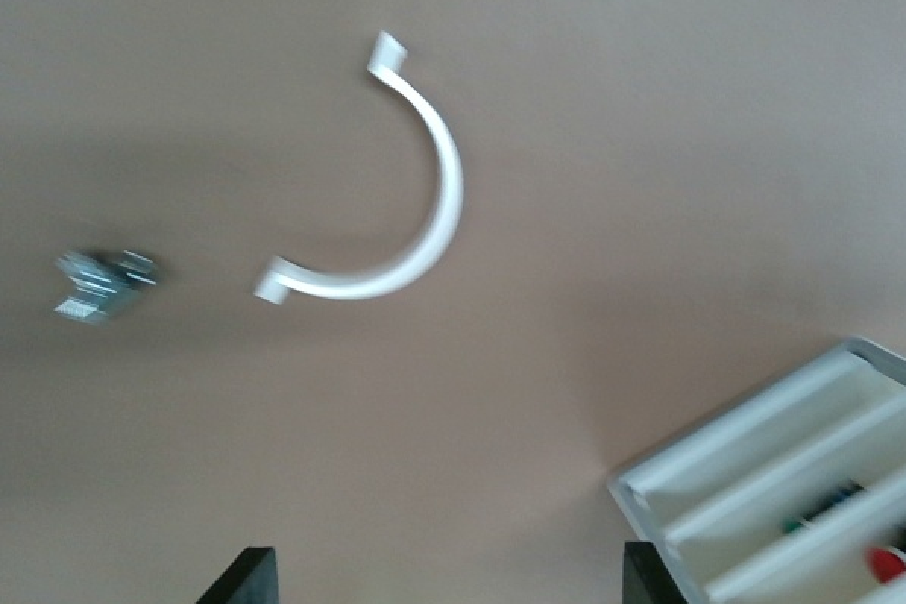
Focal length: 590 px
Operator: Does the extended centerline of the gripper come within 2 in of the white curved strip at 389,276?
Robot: No
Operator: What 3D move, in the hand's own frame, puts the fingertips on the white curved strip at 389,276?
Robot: 2.6 in to the left, then 3.2 in up, then 11.1 in forward
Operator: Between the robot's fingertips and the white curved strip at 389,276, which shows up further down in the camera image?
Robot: The robot's fingertips
